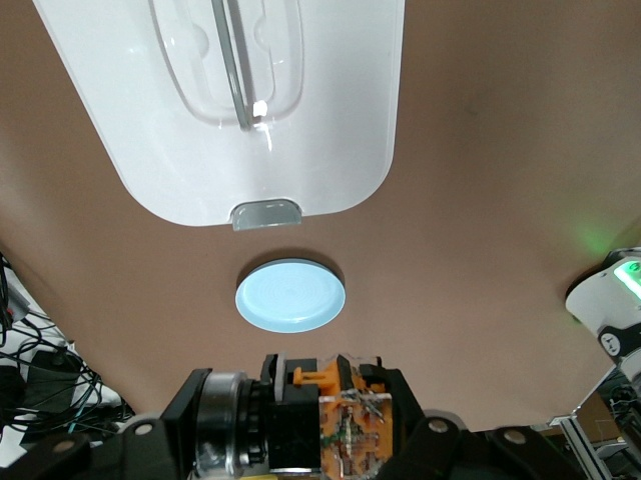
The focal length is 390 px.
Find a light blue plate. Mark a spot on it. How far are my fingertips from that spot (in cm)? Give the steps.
Where the fingertips would meet: at (297, 382), depth ~ 16.4 cm
Light blue plate: at (292, 295), depth ~ 66.9 cm
Forward = object depth - fingertip depth = 66.9 - 16.4 = 50.5 cm
Right of the fingertips ~ -4.0 cm
Down from the fingertips ~ 3.3 cm
Straight-line distance = sqrt(forward**2 + right**2 + down**2) = sqrt(50.5**2 + (-4.0)**2 + 3.3**2) = 50.8 cm
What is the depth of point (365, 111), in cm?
30.9
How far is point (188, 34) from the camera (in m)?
0.263
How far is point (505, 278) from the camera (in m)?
0.696
